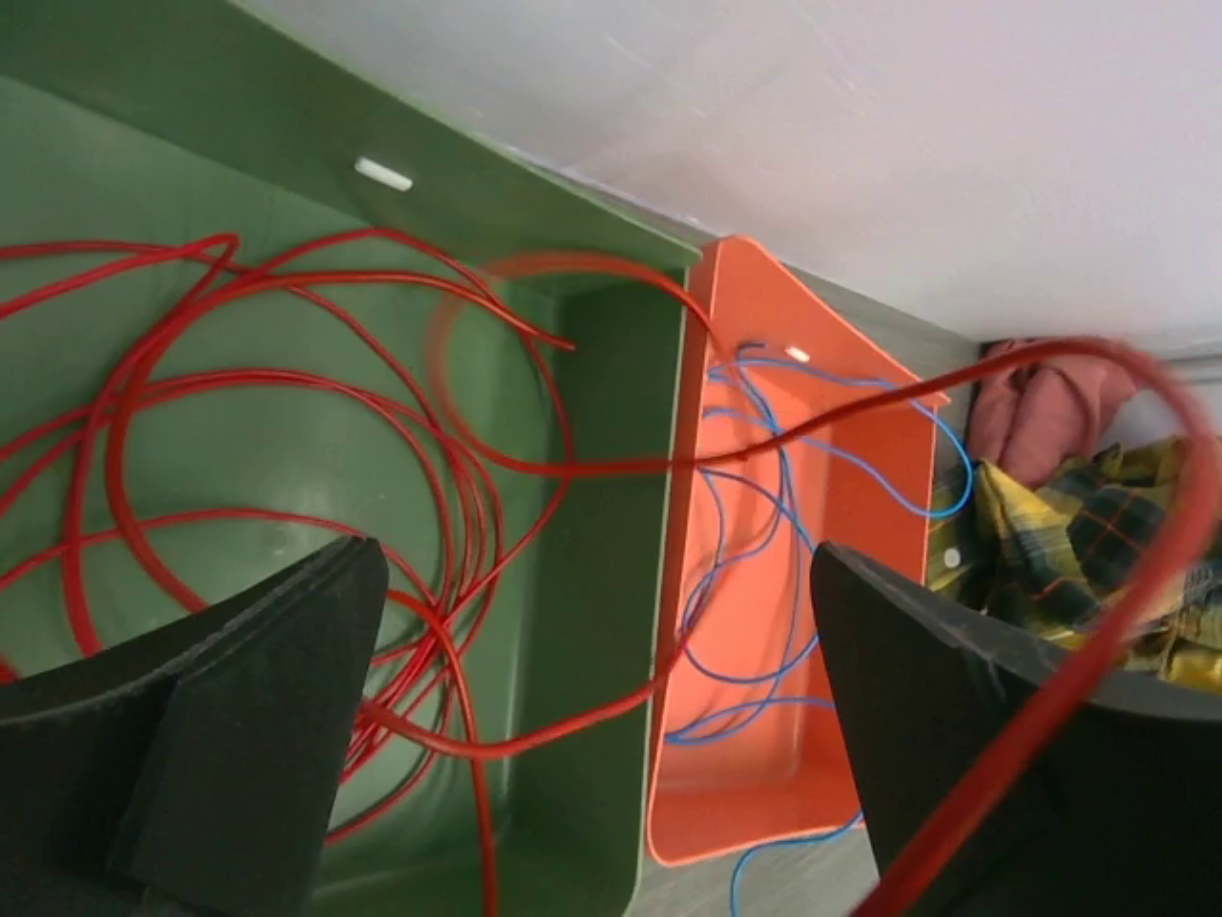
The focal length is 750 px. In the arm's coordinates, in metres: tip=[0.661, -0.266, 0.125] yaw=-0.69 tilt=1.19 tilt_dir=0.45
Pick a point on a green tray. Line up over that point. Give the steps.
Green tray: at (163, 123)
Going straight down, the gripper lands at: (357, 555)
Error right in the image: about -0.062 m
Error up in the image: about 0.099 m
Image right, in the arm's axes = (cos(yaw), sin(yaw)) = (cos(-0.69), sin(-0.69)) = (0.771, -0.637)
Image up, in the arm's axes = (-sin(yaw), cos(yaw)) = (0.637, 0.771)
Move = error right * image right + error up * image up = -0.062 * (0.771, -0.637) + 0.099 * (0.637, 0.771) = (0.015, 0.116) m
Target = tip + move = (0.661, -0.266) + (0.015, 0.116) = (0.676, -0.150) m
Distance to move = sqrt(0.015^2 + 0.116^2) = 0.117 m
Lined up before the move (within 0.02 m)? 0.117 >= 0.02, so no
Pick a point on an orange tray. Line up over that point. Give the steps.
Orange tray: at (774, 782)
Going straight down, the gripper lands at: (357, 555)
Error right in the image: about 0.212 m
Error up in the image: about -0.105 m
Image right, in the arm's axes = (cos(yaw), sin(yaw)) = (cos(-0.69), sin(-0.69)) = (0.771, -0.637)
Image up, in the arm's axes = (-sin(yaw), cos(yaw)) = (0.637, 0.771)
Move = error right * image right + error up * image up = 0.212 * (0.771, -0.637) + (-0.105) * (0.637, 0.771) = (0.097, -0.216) m
Target = tip + move = (0.661, -0.266) + (0.097, -0.216) = (0.758, -0.482) m
Distance to move = sqrt(0.097^2 + (-0.216)^2) = 0.237 m
Lined up before the move (within 0.02 m)? 0.237 >= 0.02, so no
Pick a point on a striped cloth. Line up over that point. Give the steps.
Striped cloth: at (1041, 558)
Going straight down, the gripper lands at: (357, 555)
Error right in the image: about 0.398 m
Error up in the image: about 0.000 m
Image right, in the arm's axes = (cos(yaw), sin(yaw)) = (cos(-0.69), sin(-0.69)) = (0.771, -0.637)
Image up, in the arm's axes = (-sin(yaw), cos(yaw)) = (0.637, 0.771)
Move = error right * image right + error up * image up = 0.398 * (0.771, -0.637) + 0.000 * (0.637, 0.771) = (0.307, -0.254) m
Target = tip + move = (0.661, -0.266) + (0.307, -0.254) = (0.968, -0.520) m
Distance to move = sqrt(0.307^2 + (-0.254)^2) = 0.398 m
Lined up before the move (within 0.02 m)? 0.398 >= 0.02, so no
